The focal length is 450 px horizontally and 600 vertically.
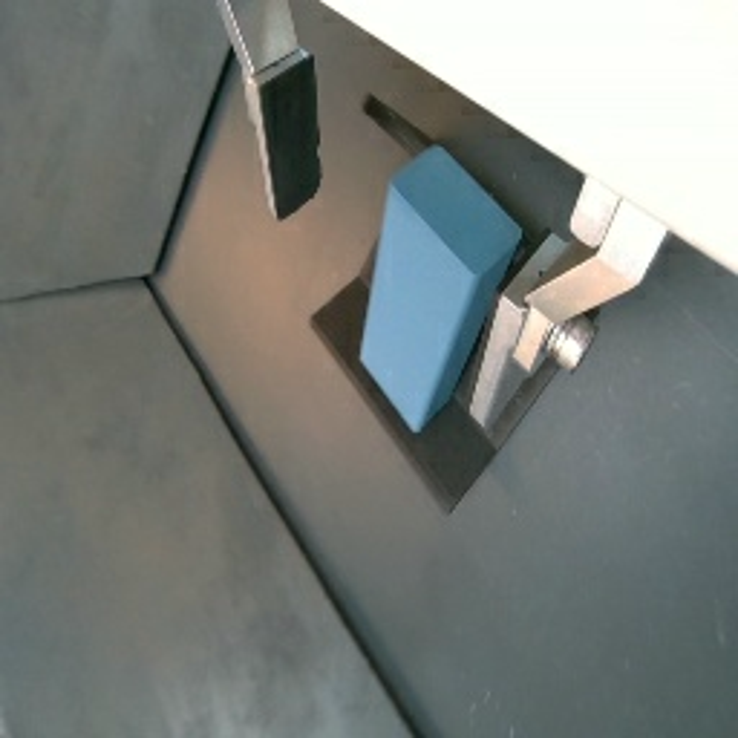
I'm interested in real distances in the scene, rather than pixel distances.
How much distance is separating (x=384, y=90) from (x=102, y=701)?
35.5 centimetres

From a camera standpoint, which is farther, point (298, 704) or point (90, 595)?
point (90, 595)

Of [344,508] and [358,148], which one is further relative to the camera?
[344,508]

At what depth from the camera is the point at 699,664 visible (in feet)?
0.715

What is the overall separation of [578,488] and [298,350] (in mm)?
196

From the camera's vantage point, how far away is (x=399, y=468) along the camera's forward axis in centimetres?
29.7

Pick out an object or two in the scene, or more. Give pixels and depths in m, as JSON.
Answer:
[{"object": "block", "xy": [436, 281], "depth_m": 0.186}]

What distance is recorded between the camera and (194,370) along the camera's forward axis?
38.7 cm

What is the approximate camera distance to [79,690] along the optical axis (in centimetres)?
30.3

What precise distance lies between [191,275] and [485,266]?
11.52 inches

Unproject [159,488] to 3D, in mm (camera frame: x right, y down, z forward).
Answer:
(-157, 70, 350)

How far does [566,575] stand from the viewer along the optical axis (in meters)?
0.247

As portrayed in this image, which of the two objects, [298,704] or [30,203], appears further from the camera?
[30,203]

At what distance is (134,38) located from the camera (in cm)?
32.7

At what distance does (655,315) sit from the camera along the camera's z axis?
0.216 metres

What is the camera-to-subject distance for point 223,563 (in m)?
0.331

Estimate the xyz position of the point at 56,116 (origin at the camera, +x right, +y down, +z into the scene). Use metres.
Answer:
(-0.237, -0.147, 0.347)

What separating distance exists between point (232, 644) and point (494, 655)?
17.7 centimetres
